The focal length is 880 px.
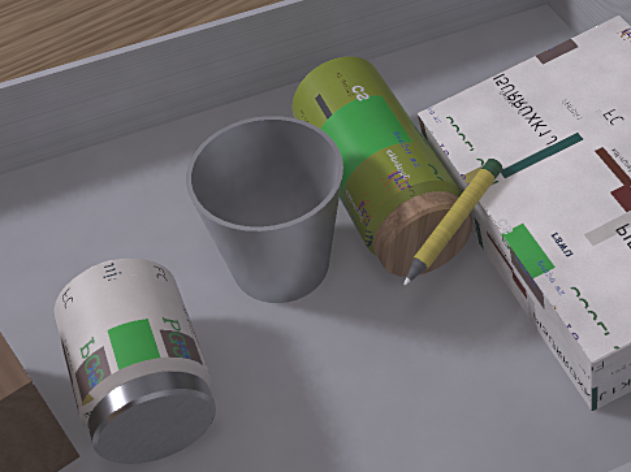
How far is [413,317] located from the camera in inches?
21.12

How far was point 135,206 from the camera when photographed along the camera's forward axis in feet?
2.008

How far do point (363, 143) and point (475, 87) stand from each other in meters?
0.085

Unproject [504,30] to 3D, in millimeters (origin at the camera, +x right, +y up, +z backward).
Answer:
(152, 165, -703)

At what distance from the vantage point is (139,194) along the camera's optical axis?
619 mm

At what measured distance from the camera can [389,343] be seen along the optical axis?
52.6 centimetres

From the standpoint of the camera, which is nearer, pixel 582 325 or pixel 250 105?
pixel 582 325

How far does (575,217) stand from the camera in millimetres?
489

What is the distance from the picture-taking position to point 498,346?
1.702 feet

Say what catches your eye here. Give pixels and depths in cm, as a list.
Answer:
- pen [454, 219]: 50.0 cm
- cup [269, 191]: 56.6 cm
- jar [381, 163]: 53.0 cm

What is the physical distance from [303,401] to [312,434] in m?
0.022

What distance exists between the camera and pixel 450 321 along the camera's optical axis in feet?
1.747

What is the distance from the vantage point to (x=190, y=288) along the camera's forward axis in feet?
1.849

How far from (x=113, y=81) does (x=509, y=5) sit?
0.319 m

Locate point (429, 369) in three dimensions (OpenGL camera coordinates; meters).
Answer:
(0.067, -0.078, -0.513)

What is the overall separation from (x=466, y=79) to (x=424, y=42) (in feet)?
0.181
